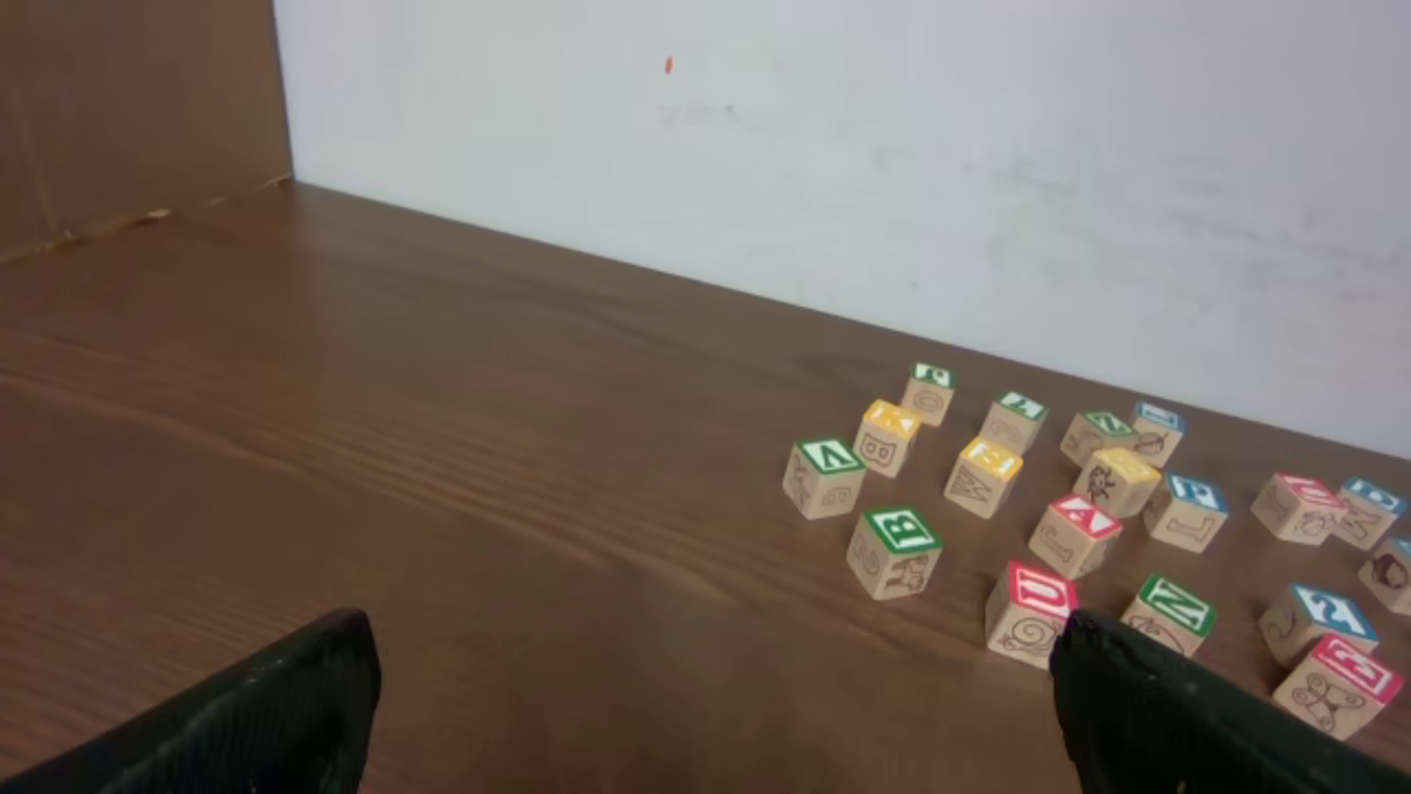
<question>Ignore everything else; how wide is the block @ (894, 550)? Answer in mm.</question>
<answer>45 millimeters.</answer>
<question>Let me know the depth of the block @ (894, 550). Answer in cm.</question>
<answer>32.5 centimeters.</answer>
